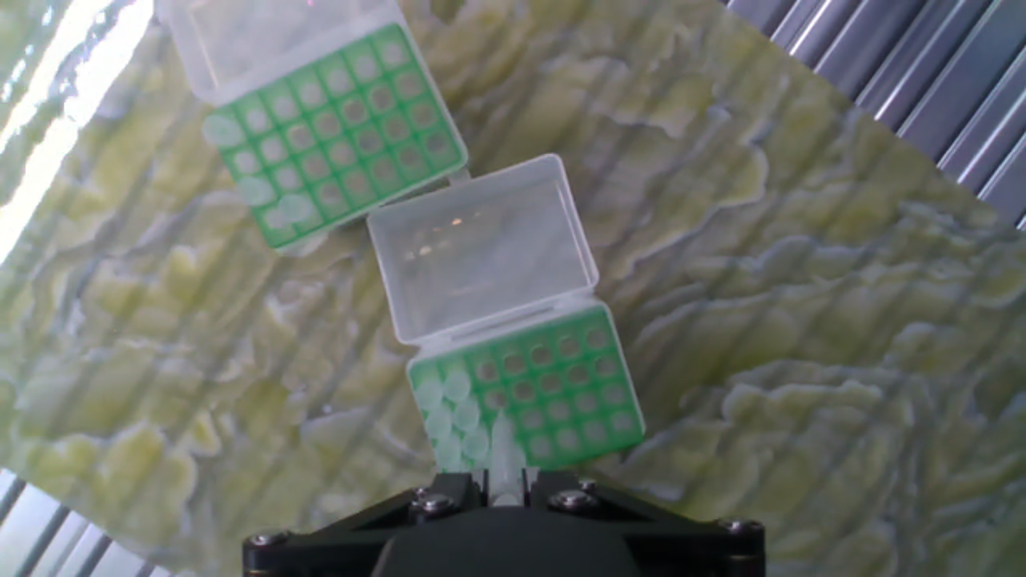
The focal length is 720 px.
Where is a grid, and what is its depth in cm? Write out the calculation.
Position in the image: (332, 141)
Edges: (237, 188), (433, 91)
Apparent size = √((433 - 237)² + (188 - 91)²) = 219 px
Actual size ≈ 12.1 cm
Distance = focal length × actual size / apparent size = 720 × 12.1 / 219 = 39.8 cm
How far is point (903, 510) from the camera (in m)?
0.57
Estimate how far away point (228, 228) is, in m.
0.54
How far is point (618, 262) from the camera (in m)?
0.55
